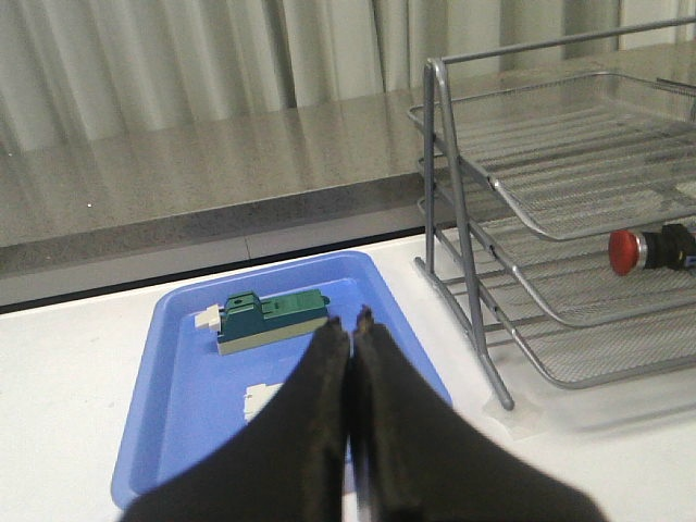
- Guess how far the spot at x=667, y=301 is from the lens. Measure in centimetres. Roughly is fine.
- roughly 38 cm
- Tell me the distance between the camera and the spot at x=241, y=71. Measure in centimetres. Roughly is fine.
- roughly 125 cm
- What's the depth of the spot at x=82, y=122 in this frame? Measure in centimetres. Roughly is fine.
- roughly 123 cm
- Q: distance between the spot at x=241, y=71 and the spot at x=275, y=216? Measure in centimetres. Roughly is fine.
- roughly 65 cm
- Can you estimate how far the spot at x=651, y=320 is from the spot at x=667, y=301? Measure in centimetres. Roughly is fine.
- roughly 15 cm
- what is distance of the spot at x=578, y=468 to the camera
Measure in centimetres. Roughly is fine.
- roughly 39 cm
